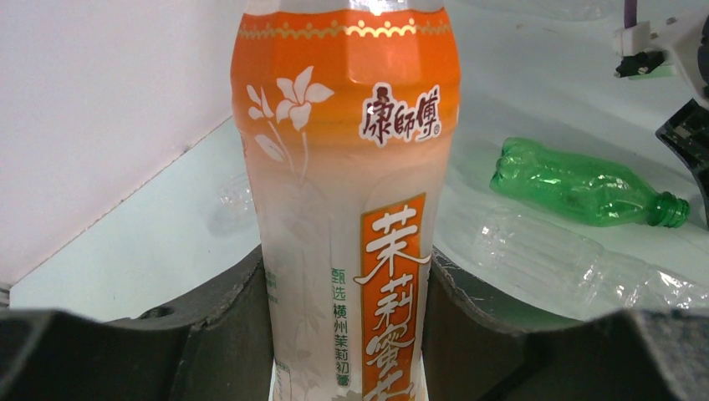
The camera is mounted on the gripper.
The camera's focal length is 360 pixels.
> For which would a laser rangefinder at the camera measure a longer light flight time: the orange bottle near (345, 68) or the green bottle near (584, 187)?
The green bottle
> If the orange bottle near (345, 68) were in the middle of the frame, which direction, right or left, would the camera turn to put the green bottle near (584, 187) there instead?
Right
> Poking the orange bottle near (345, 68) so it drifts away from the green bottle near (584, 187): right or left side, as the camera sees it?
Right
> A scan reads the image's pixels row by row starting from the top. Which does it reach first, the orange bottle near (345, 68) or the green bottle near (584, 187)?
The orange bottle
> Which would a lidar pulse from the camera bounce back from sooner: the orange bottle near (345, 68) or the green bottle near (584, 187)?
The orange bottle
